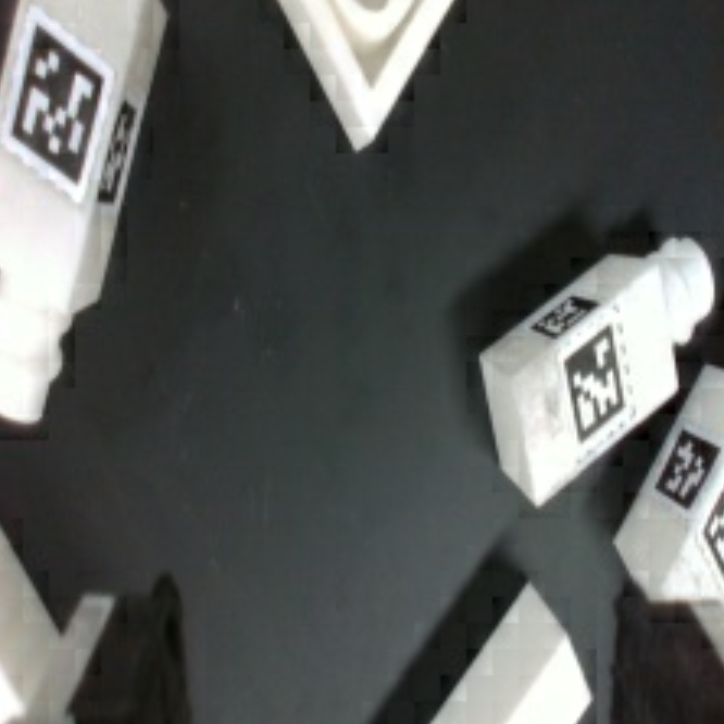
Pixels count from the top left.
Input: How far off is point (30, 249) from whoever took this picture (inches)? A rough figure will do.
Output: About 6 in
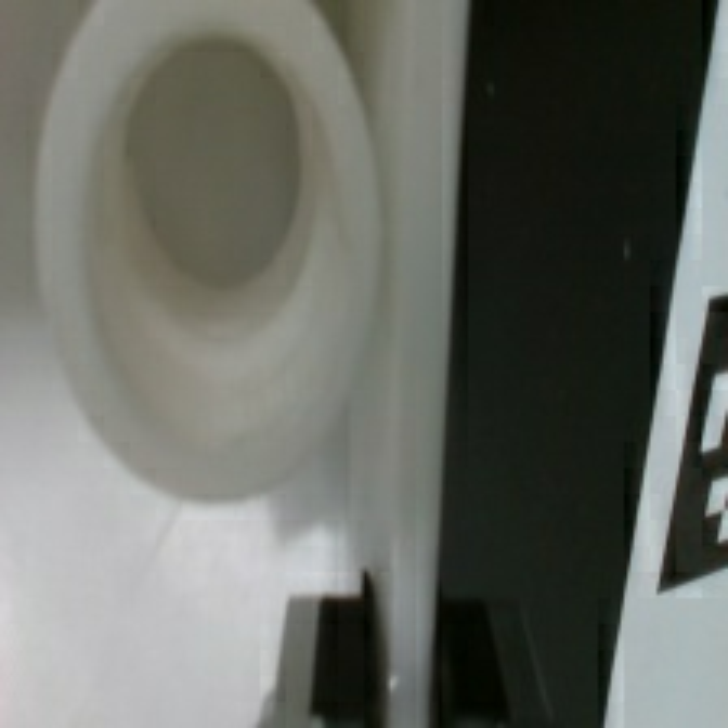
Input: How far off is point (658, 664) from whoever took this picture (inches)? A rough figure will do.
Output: About 6 in
